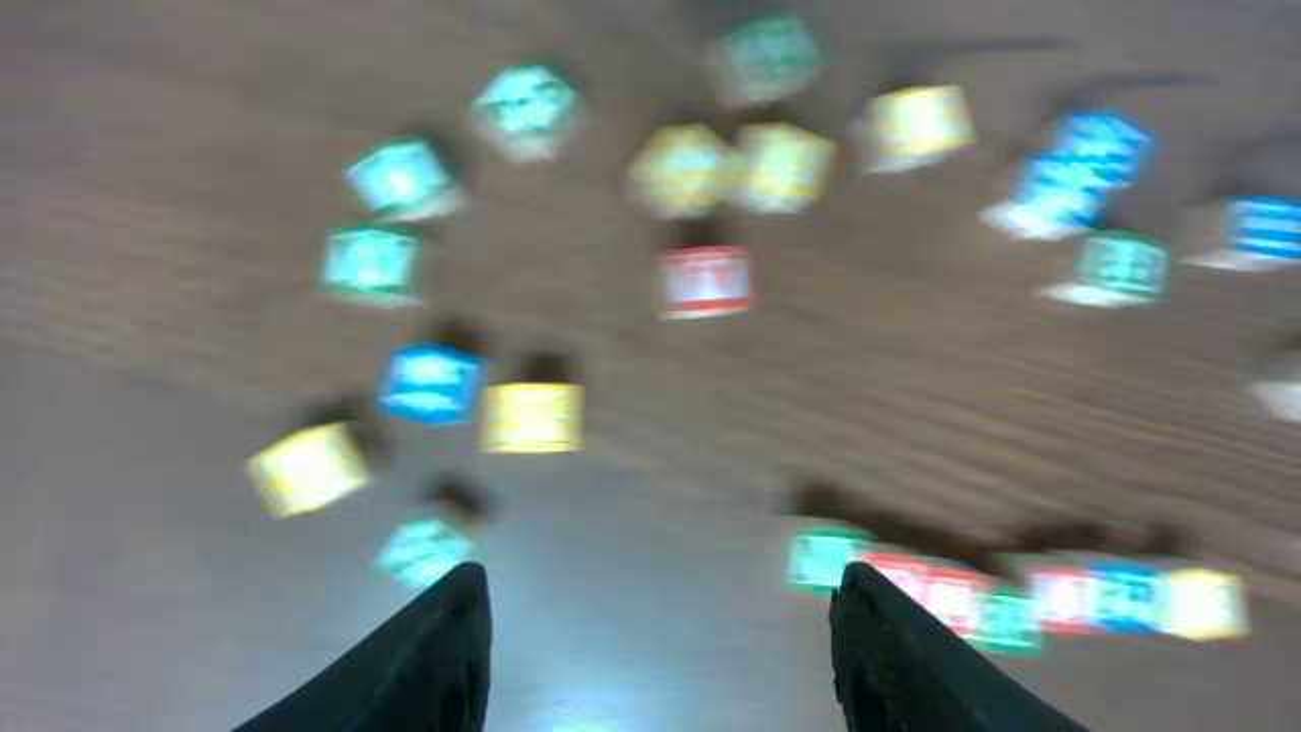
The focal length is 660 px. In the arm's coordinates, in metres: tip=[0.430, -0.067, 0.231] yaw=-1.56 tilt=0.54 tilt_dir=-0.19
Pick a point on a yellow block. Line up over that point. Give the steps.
Yellow block: at (531, 409)
Going straight down, the gripper lands at: (595, 470)
Gap right in the image ≈ -0.030 m
Gap up in the image ≈ 0.028 m
Image right, in the arm's axes = (cos(yaw), sin(yaw)) = (cos(-1.56), sin(-1.56)) = (0.011, -1.000)
Image up, in the arm's axes = (-sin(yaw), cos(yaw)) = (1.000, 0.011)
Move = gap right × image right + gap up × image up = -0.030 × (0.011, -1.000) + 0.028 × (1.000, 0.011) = (0.028, 0.030) m
Goal = tip + move = (0.430, -0.067) + (0.028, 0.030) = (0.458, -0.037) m
Length of the move = √(0.028² + 0.030²) = 0.041 m
Lined up already (within 0.02 m)? 0.041 ≥ 0.02, so no
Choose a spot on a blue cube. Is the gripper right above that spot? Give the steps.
Blue cube: at (431, 383)
Going straight down, the gripper lands at: (595, 470)
Gap right in the image ≈ -0.074 m
Gap up in the image ≈ 0.040 m
Image right, in the arm's axes = (cos(yaw), sin(yaw)) = (cos(-1.56), sin(-1.56)) = (0.011, -1.000)
Image up, in the arm's axes = (-sin(yaw), cos(yaw)) = (1.000, 0.011)
Move = gap right × image right + gap up × image up = -0.074 × (0.011, -1.000) + 0.040 × (1.000, 0.011) = (0.039, 0.074) m
Goal = tip + move = (0.430, -0.067) + (0.039, 0.074) = (0.469, 0.007) m
Length of the move = √(0.039² + 0.074²) = 0.084 m
Lined up (within 0.02 m)? 0.084 ≥ 0.02, so no
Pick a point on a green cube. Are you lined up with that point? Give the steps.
Green cube: at (403, 181)
Going straight down, the gripper lands at: (595, 470)
Gap right in the image ≈ -0.089 m
Gap up in the image ≈ 0.130 m
Image right, in the arm's axes = (cos(yaw), sin(yaw)) = (cos(-1.56), sin(-1.56)) = (0.011, -1.000)
Image up, in the arm's axes = (-sin(yaw), cos(yaw)) = (1.000, 0.011)
Move = gap right × image right + gap up × image up = -0.089 × (0.011, -1.000) + 0.130 × (1.000, 0.011) = (0.129, 0.090) m
Goal = tip + move = (0.430, -0.067) + (0.129, 0.090) = (0.559, 0.023) m
Length of the move = √(0.129² + 0.090²) = 0.157 m
Lined up (within 0.02 m)? 0.157 ≥ 0.02, so no
